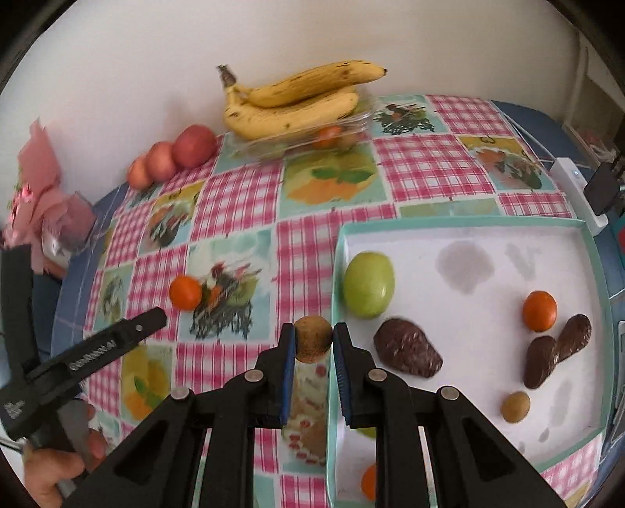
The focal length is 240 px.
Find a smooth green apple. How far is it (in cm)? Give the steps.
Location: (368, 283)
Edge pixels: (368, 251), (368, 319)
Span in pixels = 319 − 251 = 68 px
Actual span ≈ 4.9 cm
Depth = focal length × actual span ÷ span in pixels = 240 × 4.9 ÷ 68 = 17.3 cm
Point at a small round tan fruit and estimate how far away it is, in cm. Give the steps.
Location: (312, 338)
Edge pixels: (312, 316), (315, 360)
Span in pixels = √((315 − 312)² + (360 − 316)²) = 44 px
Actual span ≈ 2.4 cm
Depth = focal length × actual span ÷ span in pixels = 240 × 2.4 ÷ 44 = 13.1 cm
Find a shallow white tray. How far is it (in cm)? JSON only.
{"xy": [461, 229], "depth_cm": 18.1}
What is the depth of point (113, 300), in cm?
28.9
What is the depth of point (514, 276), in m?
0.161
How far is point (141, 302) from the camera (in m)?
0.268
